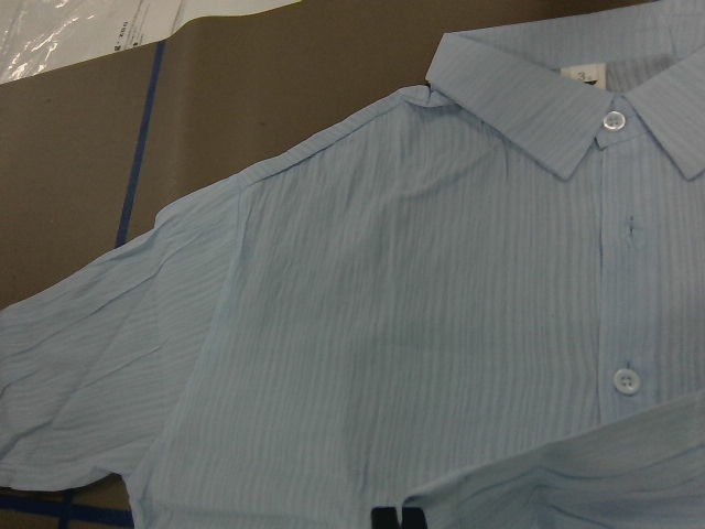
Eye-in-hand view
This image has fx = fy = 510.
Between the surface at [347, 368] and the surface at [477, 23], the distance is 251 mm.
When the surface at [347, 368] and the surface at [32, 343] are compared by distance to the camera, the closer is the surface at [347, 368].
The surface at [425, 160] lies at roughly 331 mm from the camera.
